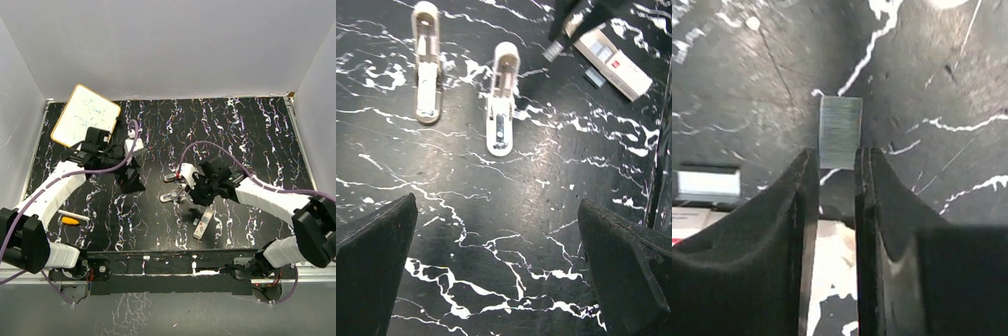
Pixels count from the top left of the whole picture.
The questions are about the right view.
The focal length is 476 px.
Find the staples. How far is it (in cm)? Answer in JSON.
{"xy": [840, 125], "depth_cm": 14.6}
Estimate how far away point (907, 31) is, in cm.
17.7
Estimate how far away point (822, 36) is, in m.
0.177
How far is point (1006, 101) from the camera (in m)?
0.184
